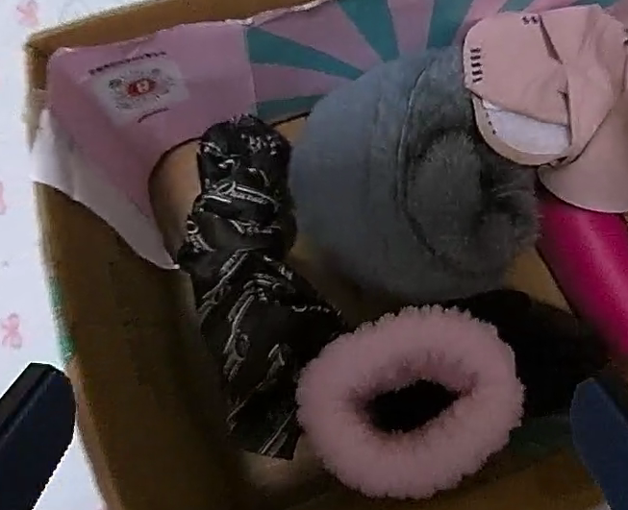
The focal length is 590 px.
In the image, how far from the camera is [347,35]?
17.1cm

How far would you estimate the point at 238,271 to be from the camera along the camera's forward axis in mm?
178

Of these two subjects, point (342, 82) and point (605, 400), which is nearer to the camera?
point (605, 400)

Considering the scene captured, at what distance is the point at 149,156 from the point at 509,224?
12.0cm

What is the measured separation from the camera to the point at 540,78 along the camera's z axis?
164mm

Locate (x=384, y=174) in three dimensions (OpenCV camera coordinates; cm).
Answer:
(1.9, -2.2, 15.9)

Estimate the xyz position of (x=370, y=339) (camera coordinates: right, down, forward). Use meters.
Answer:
(0.015, 0.023, 0.158)

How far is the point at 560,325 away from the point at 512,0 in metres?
0.11

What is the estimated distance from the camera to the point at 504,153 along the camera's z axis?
0.517 ft

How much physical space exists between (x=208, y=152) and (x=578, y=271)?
0.13 m

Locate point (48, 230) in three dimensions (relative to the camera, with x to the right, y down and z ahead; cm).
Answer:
(-6.1, -0.5, 12.7)

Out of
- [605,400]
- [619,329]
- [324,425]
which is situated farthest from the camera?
[619,329]

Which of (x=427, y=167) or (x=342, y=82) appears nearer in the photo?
(x=427, y=167)

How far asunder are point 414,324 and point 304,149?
65 mm

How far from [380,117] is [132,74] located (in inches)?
2.90

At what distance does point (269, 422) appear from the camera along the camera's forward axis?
0.591 feet

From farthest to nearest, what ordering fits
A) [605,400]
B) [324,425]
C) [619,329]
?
[619,329]
[324,425]
[605,400]

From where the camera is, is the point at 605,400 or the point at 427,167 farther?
the point at 427,167

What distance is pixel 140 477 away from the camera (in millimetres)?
130

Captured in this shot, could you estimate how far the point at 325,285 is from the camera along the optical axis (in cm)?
19.2

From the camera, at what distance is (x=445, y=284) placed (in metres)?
0.16

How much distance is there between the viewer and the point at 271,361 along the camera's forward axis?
6.90 inches

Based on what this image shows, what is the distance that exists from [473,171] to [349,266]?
0.04 metres
